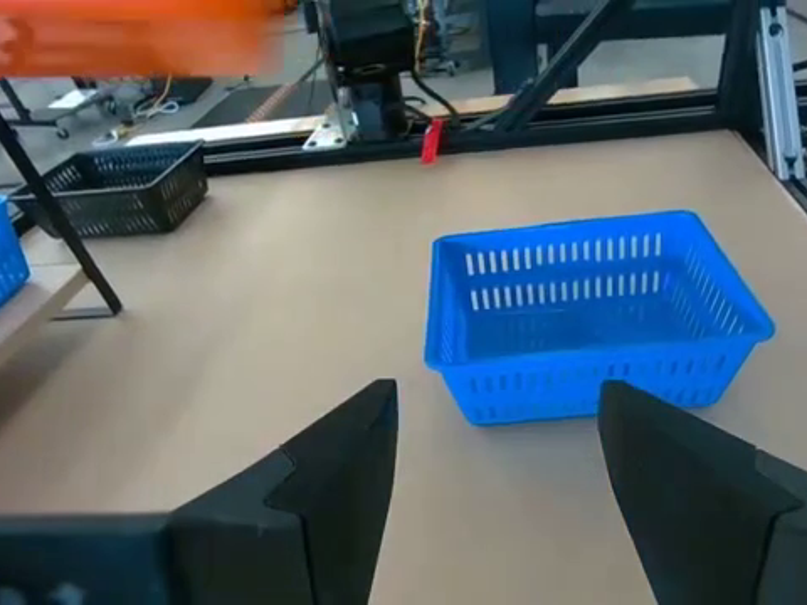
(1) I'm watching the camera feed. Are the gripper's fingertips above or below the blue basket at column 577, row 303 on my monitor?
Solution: below
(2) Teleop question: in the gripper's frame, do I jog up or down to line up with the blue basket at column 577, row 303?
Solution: down
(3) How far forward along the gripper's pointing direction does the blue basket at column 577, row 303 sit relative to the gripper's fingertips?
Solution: ~263 mm
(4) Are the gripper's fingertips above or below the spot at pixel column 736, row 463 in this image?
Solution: above
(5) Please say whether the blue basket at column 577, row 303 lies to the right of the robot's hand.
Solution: yep
